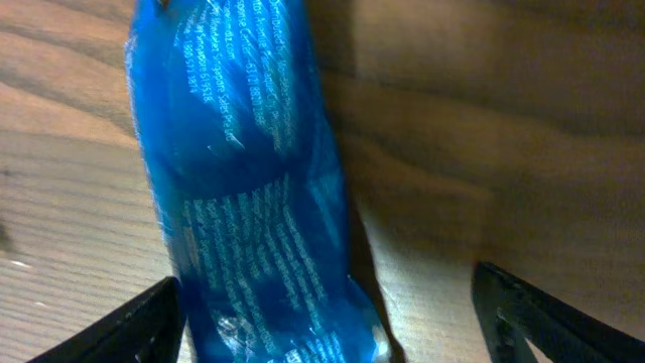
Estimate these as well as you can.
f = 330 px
How far sideways must you move the gripper to be aligned with the blue packet at 236,137? A rough figure will do. Reply in plain English.
Answer:
2 cm left, more or less.
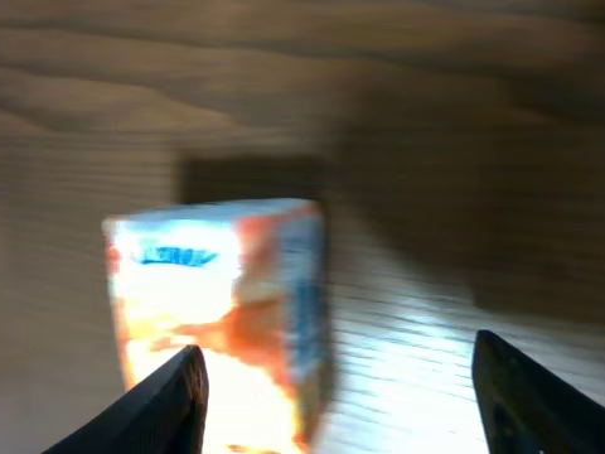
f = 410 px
How far sideways must you move the gripper to be aligned with the orange box at 214,270? A rough figure will do. Reply in plain English.
Answer:
3 cm left, more or less.
